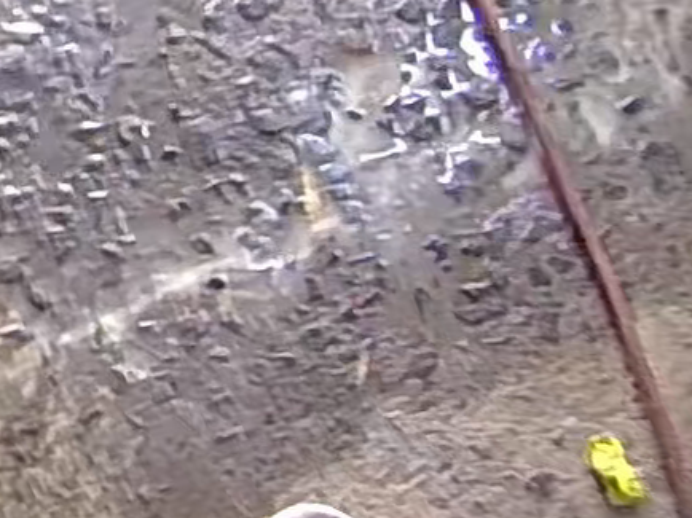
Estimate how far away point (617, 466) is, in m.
0.89
